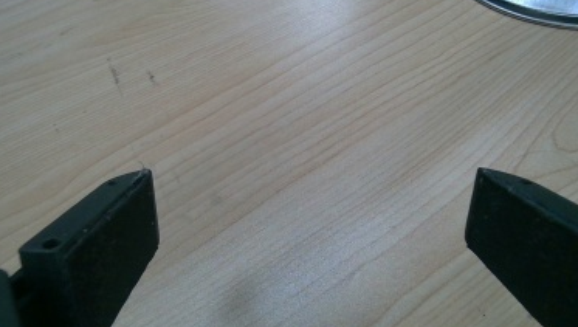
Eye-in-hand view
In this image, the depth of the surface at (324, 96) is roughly 18.6 cm.
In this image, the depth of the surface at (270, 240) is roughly 14.5 cm.
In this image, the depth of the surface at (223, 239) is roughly 14.7 cm.
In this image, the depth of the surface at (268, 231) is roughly 14.8 cm.
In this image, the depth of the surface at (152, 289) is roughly 13.8 cm.
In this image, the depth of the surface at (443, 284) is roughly 13.1 cm.
